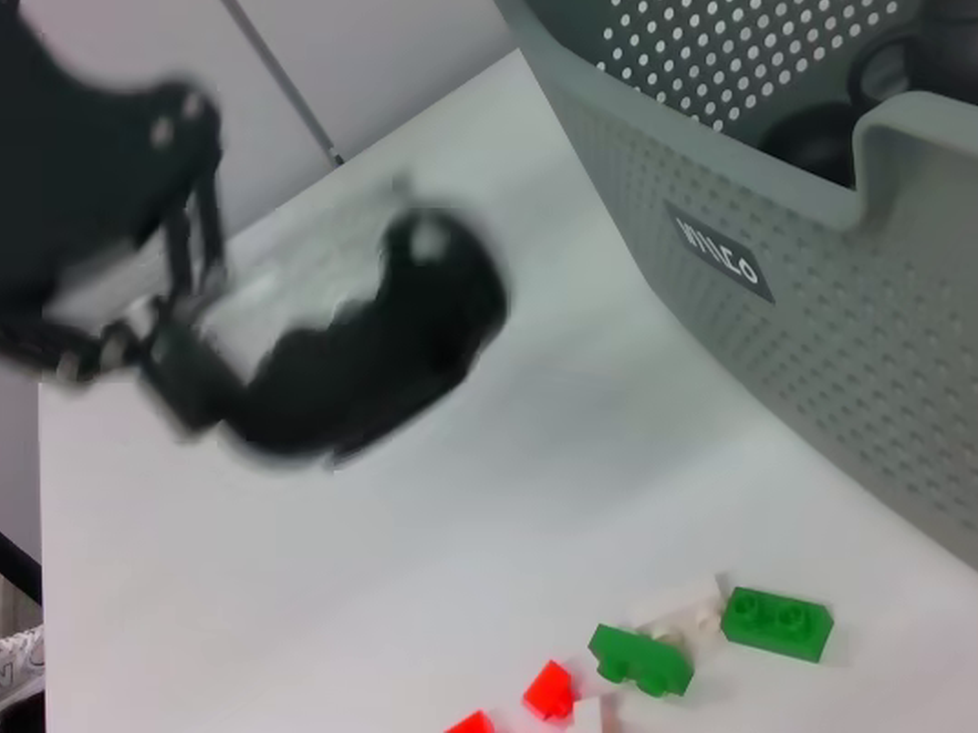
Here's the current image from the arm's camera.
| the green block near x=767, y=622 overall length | 3 cm. |
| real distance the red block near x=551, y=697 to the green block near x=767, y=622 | 7 cm. |
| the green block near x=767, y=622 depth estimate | 35 cm. |
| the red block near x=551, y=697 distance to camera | 36 cm. |
